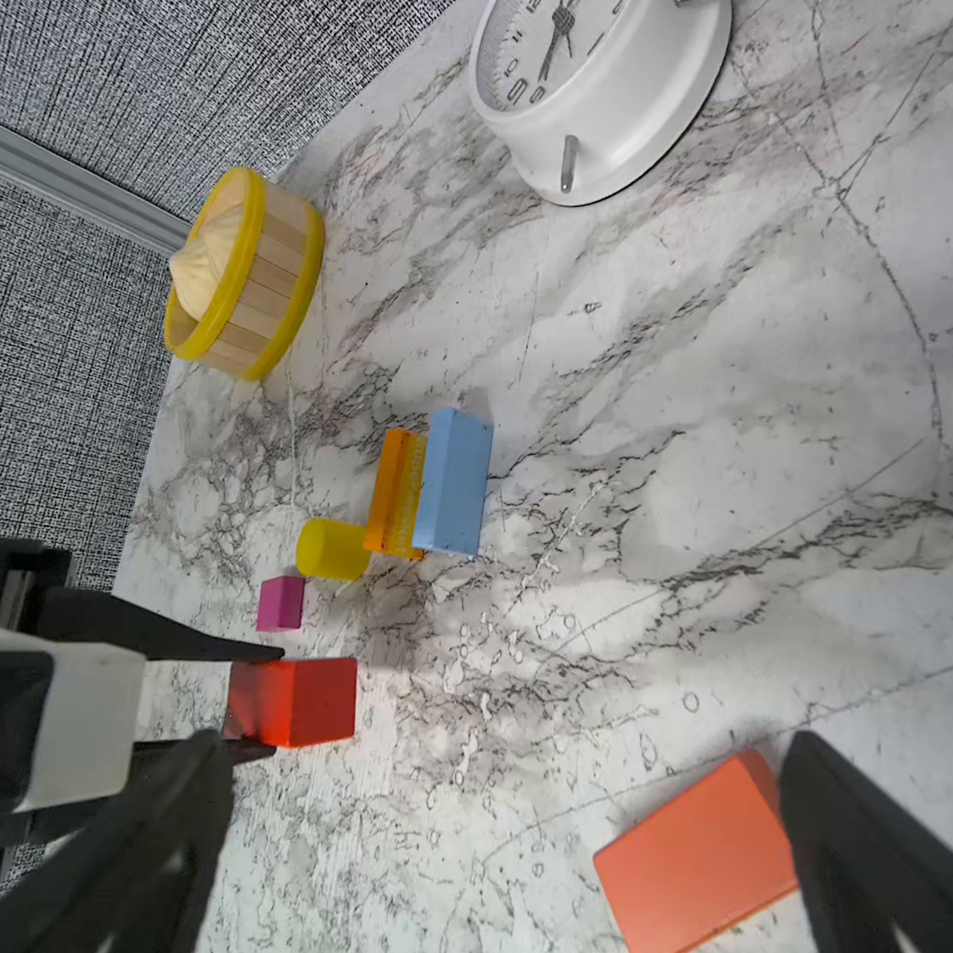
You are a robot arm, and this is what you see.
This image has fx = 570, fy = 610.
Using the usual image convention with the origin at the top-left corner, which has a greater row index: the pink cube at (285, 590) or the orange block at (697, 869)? the orange block
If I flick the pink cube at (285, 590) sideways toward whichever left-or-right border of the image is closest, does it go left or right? left
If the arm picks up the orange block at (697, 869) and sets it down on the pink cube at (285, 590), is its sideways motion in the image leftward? yes
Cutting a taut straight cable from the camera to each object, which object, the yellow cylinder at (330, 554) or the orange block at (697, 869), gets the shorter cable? the orange block
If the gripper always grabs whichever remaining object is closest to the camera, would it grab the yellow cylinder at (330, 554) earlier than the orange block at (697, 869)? no
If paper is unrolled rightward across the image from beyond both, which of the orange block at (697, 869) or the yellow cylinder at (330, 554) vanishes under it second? the orange block
